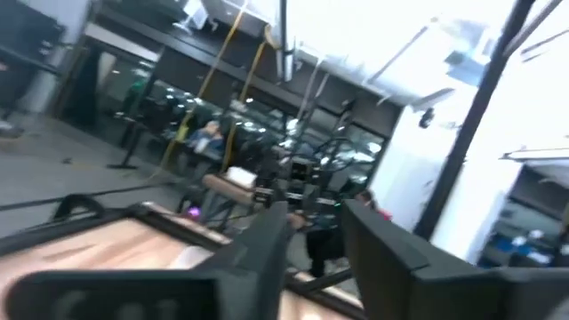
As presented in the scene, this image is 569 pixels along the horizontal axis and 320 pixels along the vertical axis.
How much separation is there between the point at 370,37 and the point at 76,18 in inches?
165.69

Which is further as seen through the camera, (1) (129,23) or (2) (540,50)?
(1) (129,23)

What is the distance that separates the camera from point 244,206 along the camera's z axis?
84.29 inches

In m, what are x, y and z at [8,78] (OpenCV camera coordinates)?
(-3.368, -1.014, 3.444)

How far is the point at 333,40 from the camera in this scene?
436.4 centimetres

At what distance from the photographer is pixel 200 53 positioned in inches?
189.19

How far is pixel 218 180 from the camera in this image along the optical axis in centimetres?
212.4

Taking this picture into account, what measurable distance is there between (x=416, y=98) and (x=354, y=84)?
105.1cm

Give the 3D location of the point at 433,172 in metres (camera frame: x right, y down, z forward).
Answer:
(2.256, 0.145, 4.425)

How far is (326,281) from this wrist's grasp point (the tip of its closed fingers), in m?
0.746

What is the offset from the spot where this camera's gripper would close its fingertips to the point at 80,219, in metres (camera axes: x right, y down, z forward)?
(-0.437, 0.098, 0.478)

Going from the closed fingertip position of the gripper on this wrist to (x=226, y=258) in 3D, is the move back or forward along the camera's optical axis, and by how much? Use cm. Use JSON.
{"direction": "back", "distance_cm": 4.6}

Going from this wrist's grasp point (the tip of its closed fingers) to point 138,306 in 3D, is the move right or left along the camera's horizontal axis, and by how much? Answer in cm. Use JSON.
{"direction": "left", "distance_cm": 2.9}

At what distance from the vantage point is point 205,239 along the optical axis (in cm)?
79.5

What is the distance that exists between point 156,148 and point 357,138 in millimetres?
3280

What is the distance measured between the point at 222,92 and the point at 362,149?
8.131 feet

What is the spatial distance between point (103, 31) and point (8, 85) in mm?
1634

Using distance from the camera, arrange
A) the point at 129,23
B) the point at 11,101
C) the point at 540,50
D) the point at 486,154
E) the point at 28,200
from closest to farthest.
the point at 28,200 → the point at 540,50 → the point at 11,101 → the point at 486,154 → the point at 129,23

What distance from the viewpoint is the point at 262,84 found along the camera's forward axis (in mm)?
4849

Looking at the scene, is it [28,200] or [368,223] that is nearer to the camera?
[368,223]

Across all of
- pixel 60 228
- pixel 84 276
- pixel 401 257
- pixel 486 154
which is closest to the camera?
pixel 84 276

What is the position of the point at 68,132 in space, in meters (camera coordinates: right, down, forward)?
(-3.453, -0.470, 4.499)

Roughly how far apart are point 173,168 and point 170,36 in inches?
86.59

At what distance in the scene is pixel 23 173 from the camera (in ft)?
9.089

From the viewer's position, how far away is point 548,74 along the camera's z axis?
3114 mm

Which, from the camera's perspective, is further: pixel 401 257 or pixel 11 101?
pixel 11 101

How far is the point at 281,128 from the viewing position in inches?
188.50
